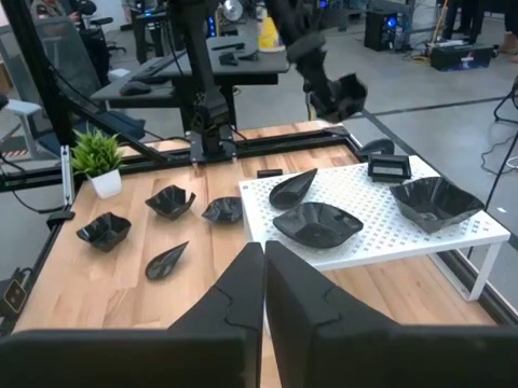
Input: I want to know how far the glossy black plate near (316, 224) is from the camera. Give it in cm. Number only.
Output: 44.3
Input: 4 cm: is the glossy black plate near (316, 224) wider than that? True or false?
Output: True.
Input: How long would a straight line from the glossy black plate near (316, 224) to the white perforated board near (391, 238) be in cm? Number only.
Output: 10.0
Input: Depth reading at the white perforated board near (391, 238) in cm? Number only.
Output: 45.0
